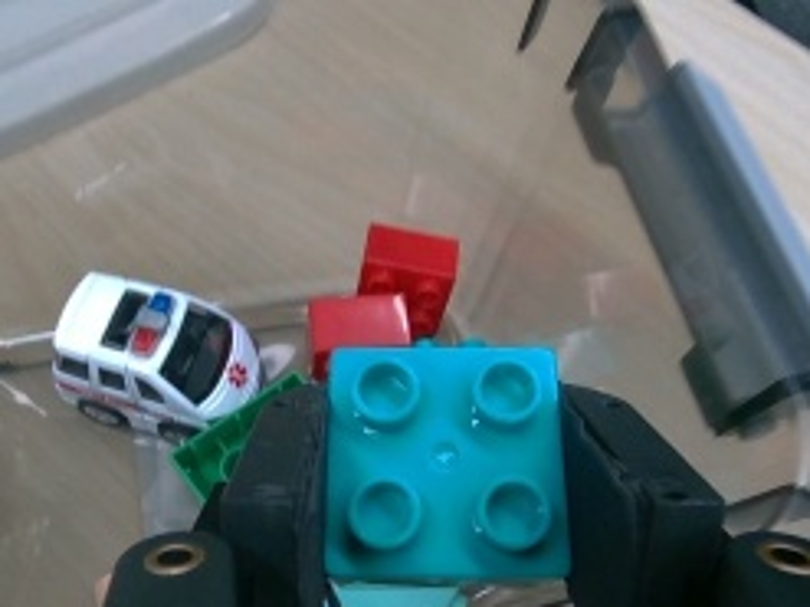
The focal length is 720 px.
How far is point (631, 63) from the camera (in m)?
0.158
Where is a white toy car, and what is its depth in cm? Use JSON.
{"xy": [155, 365], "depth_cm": 21.0}
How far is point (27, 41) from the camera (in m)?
0.301
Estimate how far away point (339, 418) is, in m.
0.098
